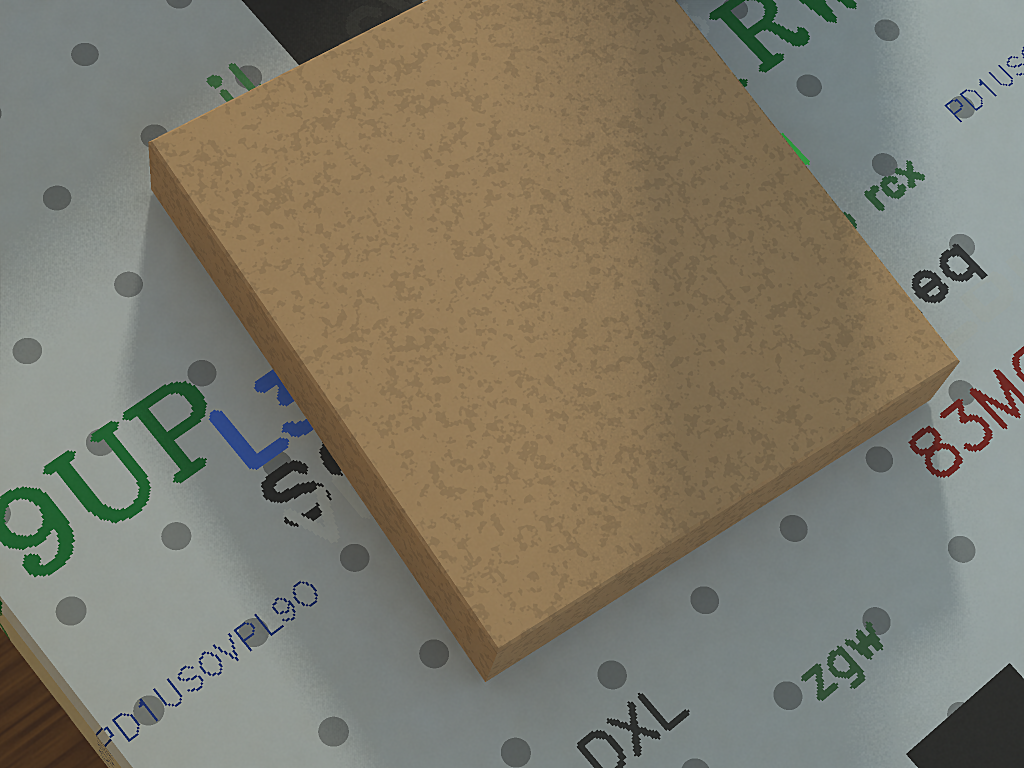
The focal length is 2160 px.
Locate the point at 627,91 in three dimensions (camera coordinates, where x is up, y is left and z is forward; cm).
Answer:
(8.2, -3.3, 61.0)

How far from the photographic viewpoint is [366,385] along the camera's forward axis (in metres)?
0.565

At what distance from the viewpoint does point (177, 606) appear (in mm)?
565

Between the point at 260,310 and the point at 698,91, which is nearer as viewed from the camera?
the point at 260,310

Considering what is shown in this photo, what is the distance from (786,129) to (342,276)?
0.152 m

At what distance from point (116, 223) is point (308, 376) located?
83 millimetres

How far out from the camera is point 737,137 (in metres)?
0.608

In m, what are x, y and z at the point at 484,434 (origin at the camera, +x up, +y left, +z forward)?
(-0.013, 0.007, 0.564)

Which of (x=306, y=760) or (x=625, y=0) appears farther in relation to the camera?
(x=625, y=0)

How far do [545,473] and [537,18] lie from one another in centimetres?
13.9

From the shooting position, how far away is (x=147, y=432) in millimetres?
583

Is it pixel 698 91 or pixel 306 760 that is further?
pixel 698 91

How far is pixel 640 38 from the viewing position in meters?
0.618

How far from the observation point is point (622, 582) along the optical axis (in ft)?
1.850

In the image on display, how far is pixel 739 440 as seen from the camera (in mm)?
572

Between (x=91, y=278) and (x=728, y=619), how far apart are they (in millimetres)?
198

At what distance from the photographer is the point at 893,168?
2.115ft

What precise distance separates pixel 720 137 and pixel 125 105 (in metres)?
0.170

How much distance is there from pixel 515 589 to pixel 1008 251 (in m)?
0.194

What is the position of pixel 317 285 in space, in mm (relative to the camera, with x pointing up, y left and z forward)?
(26, 52, 575)

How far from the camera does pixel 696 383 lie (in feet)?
1.892
